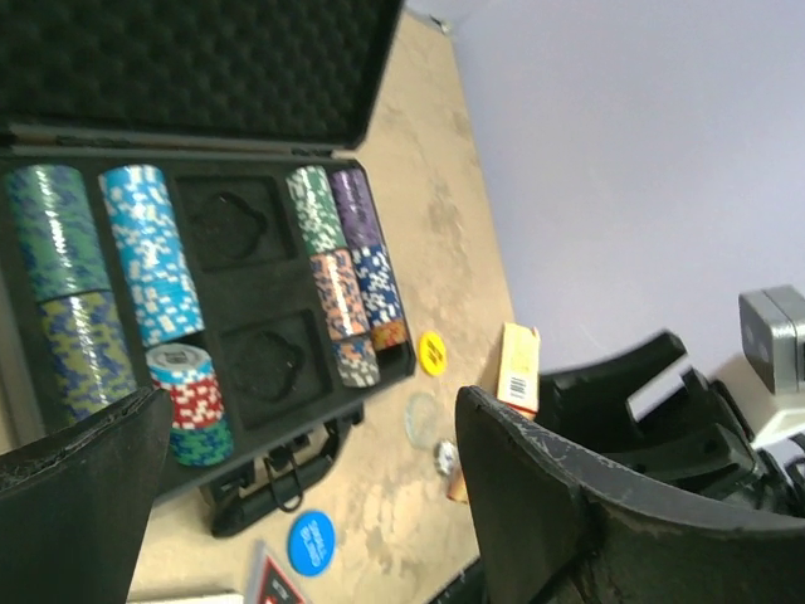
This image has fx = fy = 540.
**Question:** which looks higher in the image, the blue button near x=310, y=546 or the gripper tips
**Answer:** The gripper tips

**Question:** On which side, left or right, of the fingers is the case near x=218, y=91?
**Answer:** Left

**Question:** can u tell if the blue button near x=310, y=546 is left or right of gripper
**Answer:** Left

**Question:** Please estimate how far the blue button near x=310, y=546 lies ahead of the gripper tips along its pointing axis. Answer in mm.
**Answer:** 70 millimeters

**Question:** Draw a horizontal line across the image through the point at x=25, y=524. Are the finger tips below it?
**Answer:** No

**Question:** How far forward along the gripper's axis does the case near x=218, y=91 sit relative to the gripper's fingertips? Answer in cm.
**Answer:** 29 centimeters

